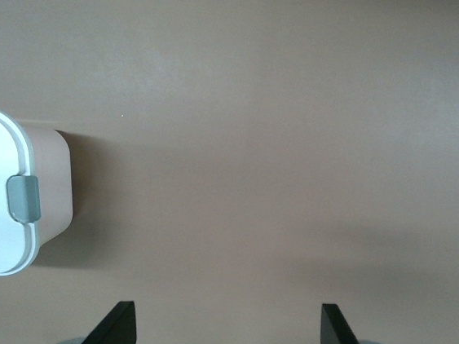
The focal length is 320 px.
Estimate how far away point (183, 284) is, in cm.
60.7
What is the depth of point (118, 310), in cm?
13.8
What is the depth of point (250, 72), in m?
0.527
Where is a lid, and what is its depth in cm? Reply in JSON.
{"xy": [14, 183], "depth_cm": 41.4}
